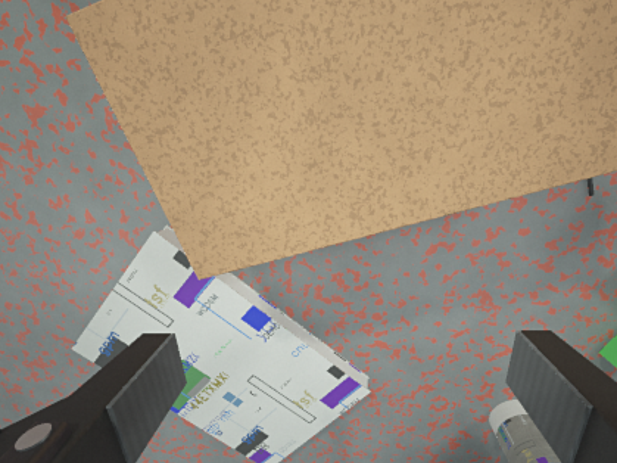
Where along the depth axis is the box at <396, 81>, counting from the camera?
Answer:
103 mm
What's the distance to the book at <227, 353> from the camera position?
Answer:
260 mm
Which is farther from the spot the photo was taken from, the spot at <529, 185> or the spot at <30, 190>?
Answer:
the spot at <30, 190>
